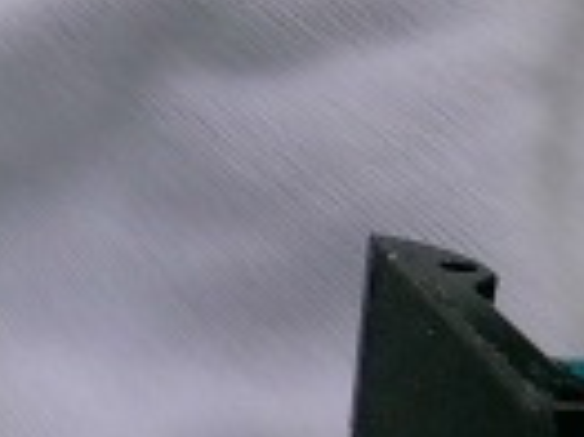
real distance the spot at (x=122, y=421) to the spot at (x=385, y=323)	7.3 centimeters
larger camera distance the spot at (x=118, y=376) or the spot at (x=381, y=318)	the spot at (x=118, y=376)
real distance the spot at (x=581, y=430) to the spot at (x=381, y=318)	3.3 centimeters
